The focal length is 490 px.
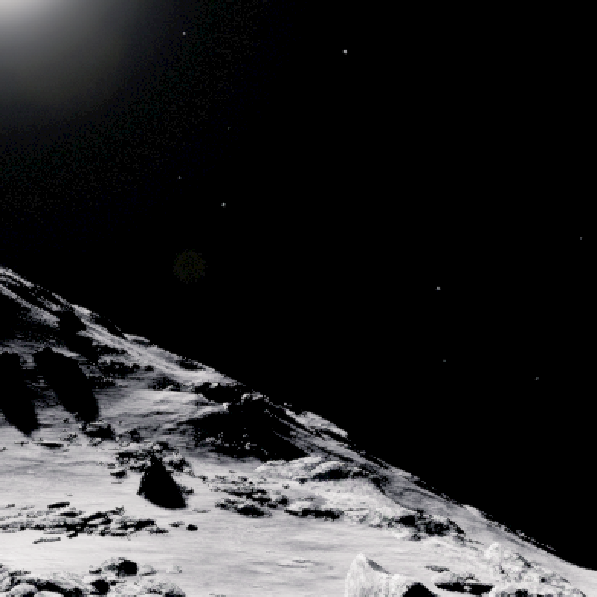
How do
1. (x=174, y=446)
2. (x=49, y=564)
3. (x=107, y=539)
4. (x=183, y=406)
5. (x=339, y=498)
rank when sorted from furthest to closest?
(x=183, y=406) → (x=174, y=446) → (x=339, y=498) → (x=107, y=539) → (x=49, y=564)

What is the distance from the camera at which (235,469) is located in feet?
125

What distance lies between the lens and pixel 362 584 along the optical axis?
7.20m

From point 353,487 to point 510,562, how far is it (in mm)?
14341

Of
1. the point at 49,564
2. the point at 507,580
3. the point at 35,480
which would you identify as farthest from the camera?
the point at 35,480

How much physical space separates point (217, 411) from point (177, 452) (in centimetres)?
1057

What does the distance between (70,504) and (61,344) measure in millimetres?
45777

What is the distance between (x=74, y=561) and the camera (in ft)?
47.7

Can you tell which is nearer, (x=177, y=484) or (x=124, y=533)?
(x=124, y=533)

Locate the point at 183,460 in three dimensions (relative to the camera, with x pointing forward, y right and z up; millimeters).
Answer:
(36555, -9172, -13060)

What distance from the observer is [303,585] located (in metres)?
15.9

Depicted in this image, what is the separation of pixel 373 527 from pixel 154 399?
30193 mm

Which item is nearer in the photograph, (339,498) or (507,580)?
(507,580)

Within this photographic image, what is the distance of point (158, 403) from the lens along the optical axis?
48700mm

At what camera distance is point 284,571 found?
17.2 m

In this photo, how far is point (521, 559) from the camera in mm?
23691

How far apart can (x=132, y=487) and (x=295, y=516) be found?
410 inches

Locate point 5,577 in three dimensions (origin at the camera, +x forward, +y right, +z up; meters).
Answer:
(10.82, -7.44, -7.13)

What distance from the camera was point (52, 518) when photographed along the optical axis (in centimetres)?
1958

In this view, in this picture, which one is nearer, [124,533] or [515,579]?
[124,533]

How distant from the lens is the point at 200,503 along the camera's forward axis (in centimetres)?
2666

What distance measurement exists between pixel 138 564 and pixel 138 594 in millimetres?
4131

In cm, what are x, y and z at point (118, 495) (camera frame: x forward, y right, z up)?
(2636, -1061, -1170)
